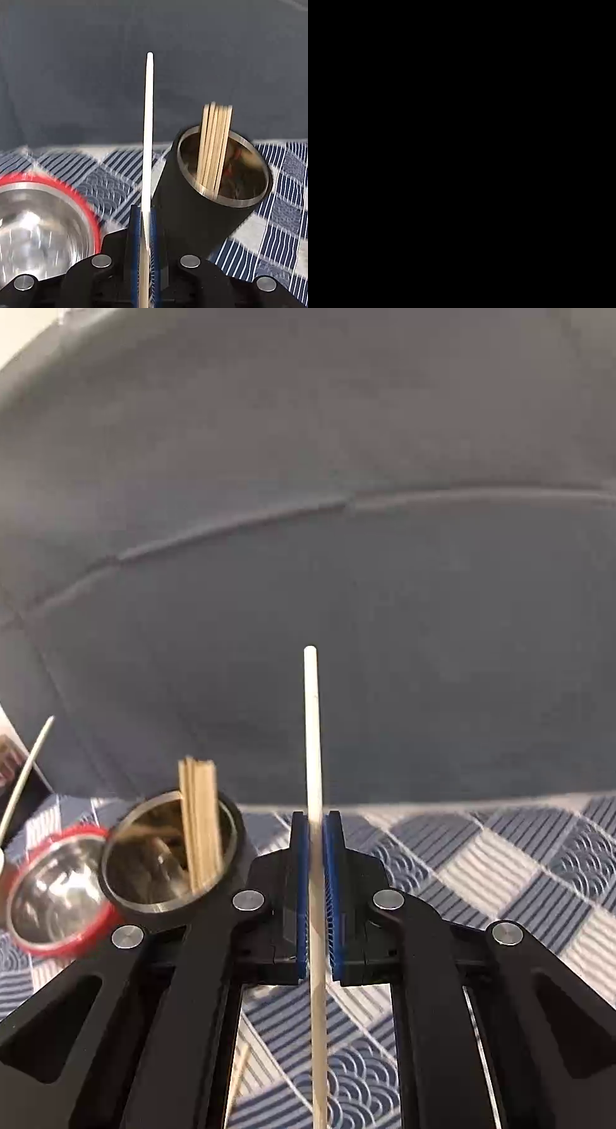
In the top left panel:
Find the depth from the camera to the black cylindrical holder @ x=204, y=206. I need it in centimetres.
20.6
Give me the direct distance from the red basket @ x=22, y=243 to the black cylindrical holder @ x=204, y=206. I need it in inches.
8.8
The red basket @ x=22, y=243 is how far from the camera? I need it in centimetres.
26.4
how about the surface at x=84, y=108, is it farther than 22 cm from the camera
yes
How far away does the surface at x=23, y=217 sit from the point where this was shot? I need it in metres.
0.275
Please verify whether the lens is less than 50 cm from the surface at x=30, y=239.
yes
